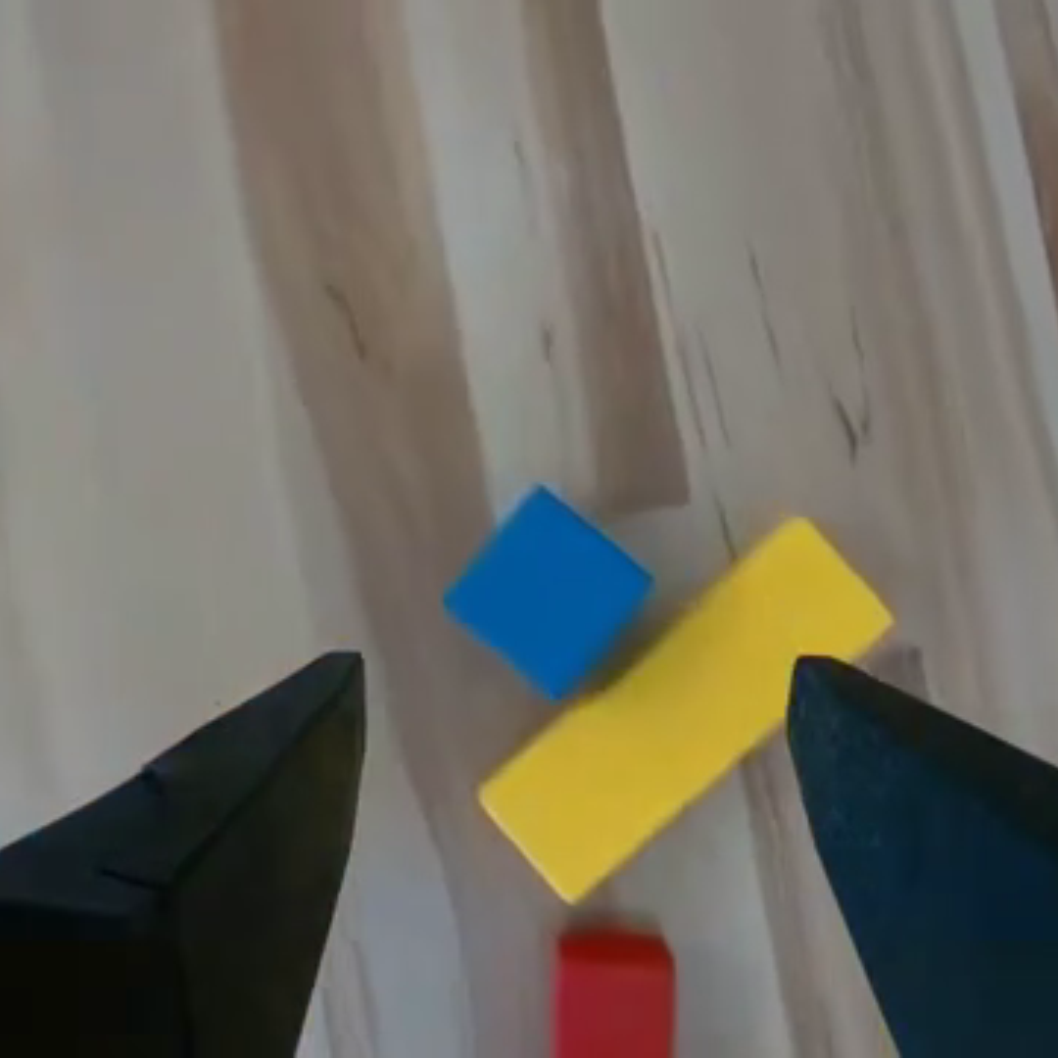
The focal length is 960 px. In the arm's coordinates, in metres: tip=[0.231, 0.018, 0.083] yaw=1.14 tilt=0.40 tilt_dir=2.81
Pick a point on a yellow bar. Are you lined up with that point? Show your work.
Yellow bar: pixel (683, 706)
Spot straight below the gripper: (580, 654)
Error right in the picture ~ 0.022 m
Error up in the picture ~ -0.011 m
Picture right, in the arm's axes = (cos(yaw), sin(yaw)) = (cos(1.14), sin(1.14)) = (0.418, 0.909)
Picture up, in the arm's axes = (-sin(yaw), cos(yaw)) = (-0.909, 0.418)
Move = error right * picture right + error up * picture up = 0.022 * (0.418, 0.909) + (-0.011) * (-0.909, 0.418) = (0.019, 0.015) m
Target = tip + move = (0.231, 0.018) + (0.019, 0.015) = (0.250, 0.033) m
Distance to move = sqrt(0.019**2 + 0.015**2) = 0.024 m
Lined up (within 0.02 m)? 0.024 >= 0.02, so no
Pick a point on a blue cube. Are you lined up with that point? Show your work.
Blue cube: pixel (548, 592)
Spot straight below the gripper: (580, 654)
Error right in the picture ~ -0.006 m
Error up in the picture ~ 0.013 m
Picture right, in the arm's axes = (cos(yaw), sin(yaw)) = (cos(1.14), sin(1.14)) = (0.418, 0.909)
Picture up, in the arm's axes = (-sin(yaw), cos(yaw)) = (-0.909, 0.418)
Move = error right * picture right + error up * picture up = -0.006 * (0.418, 0.909) + 0.013 * (-0.909, 0.418) = (-0.014, 0.000) m
Target = tip + move = (0.231, 0.018) + (-0.014, 0.000) = (0.217, 0.018) m
Distance to move = sqrt((-0.014)**2 + 0.000**2) = 0.014 m
Lined up (within 0.02 m)? 0.014 < 0.02, so yes
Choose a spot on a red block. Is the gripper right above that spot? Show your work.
Red block: pixel (612, 985)
Spot straight below the gripper: (580, 654)
Error right in the picture ~ 0.006 m
Error up in the picture ~ -0.071 m
Picture right, in the arm's axes = (cos(yaw), sin(yaw)) = (cos(1.14), sin(1.14)) = (0.418, 0.909)
Picture up, in the arm's axes = (-sin(yaw), cos(yaw)) = (-0.909, 0.418)
Move = error right * picture right + error up * picture up = 0.006 * (0.418, 0.909) + (-0.071) * (-0.909, 0.418) = (0.067, -0.024) m
Target = tip + move = (0.231, 0.018) + (0.067, -0.024) = (0.298, -0.006) m
Distance to move = sqrt(0.067**2 + (-0.024)**2) = 0.071 m
Lined up (within 0.02 m)? 0.071 >= 0.02, so no
